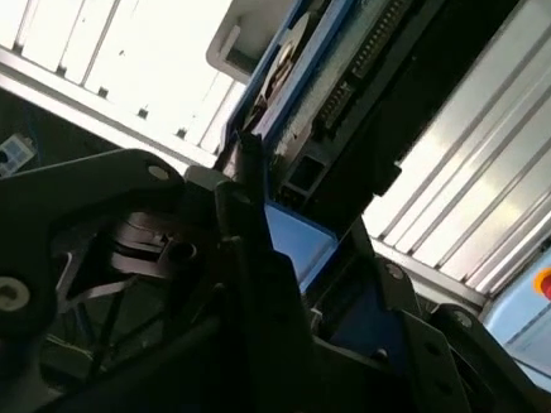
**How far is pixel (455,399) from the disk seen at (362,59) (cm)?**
about 7.2 cm

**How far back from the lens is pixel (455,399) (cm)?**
about 8.4 cm

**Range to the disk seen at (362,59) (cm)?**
about 11.3 cm

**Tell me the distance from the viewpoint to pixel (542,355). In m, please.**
about 0.601 m

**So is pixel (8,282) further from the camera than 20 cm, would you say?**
no

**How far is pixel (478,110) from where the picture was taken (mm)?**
about 485 mm

